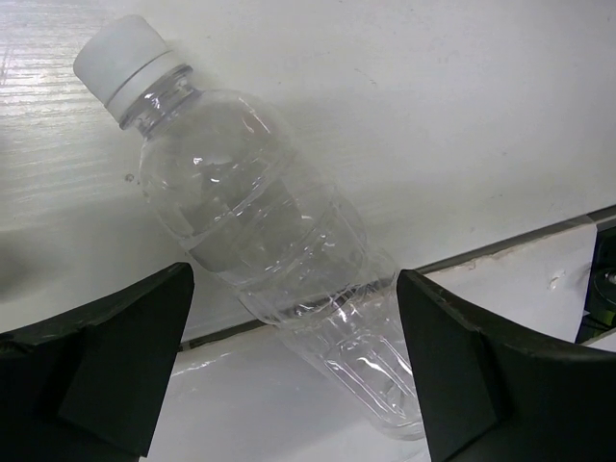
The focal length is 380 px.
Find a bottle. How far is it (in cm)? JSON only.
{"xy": [229, 183], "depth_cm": 16.5}
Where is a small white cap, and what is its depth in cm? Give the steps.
Position in the image: (127, 57)
Opposite edges: (92, 92), (156, 33)
Span in the image = √((156 − 92)² + (92 − 33)²) = 87 px
Actual span ≈ 3.4 cm
Depth = focal length × actual span ÷ span in the image = 380 × 3.4 ÷ 87 = 14.9 cm
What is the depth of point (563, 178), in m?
0.274
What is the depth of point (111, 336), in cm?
9.1
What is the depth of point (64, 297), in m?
0.161
